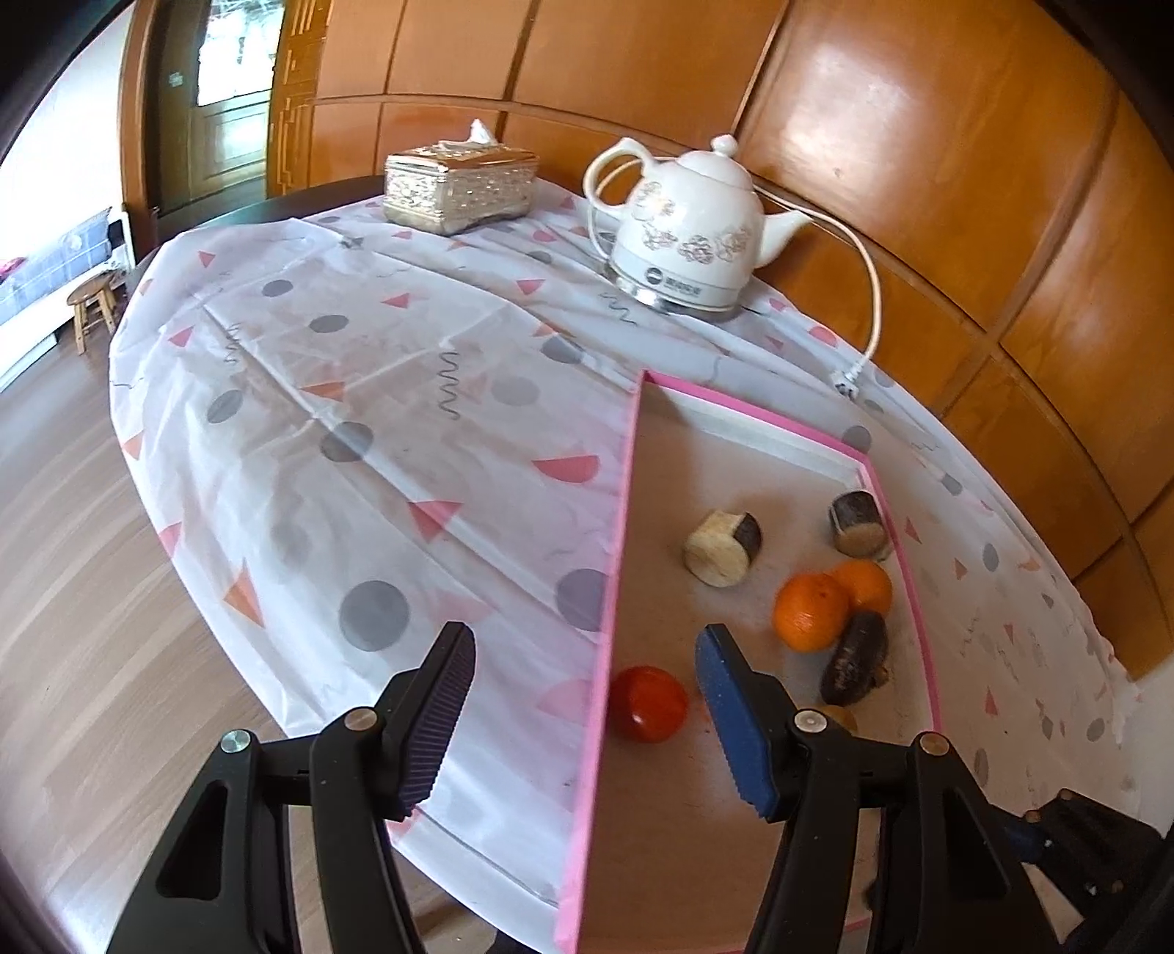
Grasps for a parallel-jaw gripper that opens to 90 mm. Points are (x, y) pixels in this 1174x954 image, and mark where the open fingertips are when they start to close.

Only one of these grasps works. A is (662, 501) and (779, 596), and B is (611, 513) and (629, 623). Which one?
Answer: A

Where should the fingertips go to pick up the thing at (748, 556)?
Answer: [[707, 512], [730, 610]]

